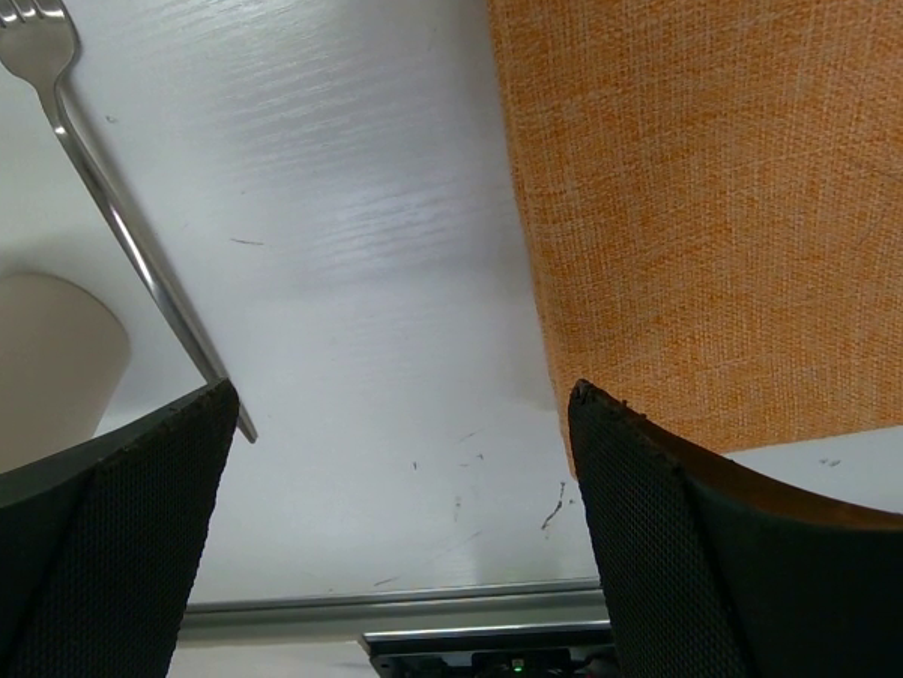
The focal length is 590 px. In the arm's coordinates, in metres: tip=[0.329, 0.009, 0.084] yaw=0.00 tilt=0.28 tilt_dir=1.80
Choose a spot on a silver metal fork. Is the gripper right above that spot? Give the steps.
Silver metal fork: at (24, 32)
Going straight down, the gripper lands at: (420, 251)
Offset right in the picture ≈ -0.115 m
Offset up in the picture ≈ 0.071 m
Picture right, in the arm's axes = (cos(yaw), sin(yaw)) = (cos(0.00), sin(0.00)) = (1.000, 0.000)
Picture up, in the arm's axes = (-sin(yaw), cos(yaw)) = (0.000, 1.000)
Move = offset right × picture right + offset up × picture up = -0.115 × (1.000, 0.000) + 0.071 × (0.000, 1.000) = (-0.115, 0.071) m
Goal = tip + move = (0.329, 0.009) + (-0.115, 0.071) = (0.214, 0.080) m
Length of the move = √((-0.115)² + 0.071²) = 0.135 m
Lined up (within 0.02 m)? 0.135 ≥ 0.02, so no
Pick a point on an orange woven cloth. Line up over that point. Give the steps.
Orange woven cloth: at (663, 182)
Going straight down, the gripper lands at: (420, 251)
Offset right in the picture ≈ 0.071 m
Offset up in the picture ≈ 0.036 m
Picture right, in the arm's axes = (cos(yaw), sin(yaw)) = (cos(0.00), sin(0.00)) = (1.000, 0.000)
Picture up, in the arm's axes = (-sin(yaw), cos(yaw)) = (0.000, 1.000)
Move = offset right × picture right + offset up × picture up = 0.071 × (1.000, 0.000) + 0.036 × (0.000, 1.000) = (0.071, 0.036) m
Goal = tip + move = (0.329, 0.009) + (0.071, 0.036) = (0.400, 0.045) m
Length of the move = √(0.071² + 0.036²) = 0.080 m
Lined up before moving (within 0.02 m)? 0.080 ≥ 0.02, so no
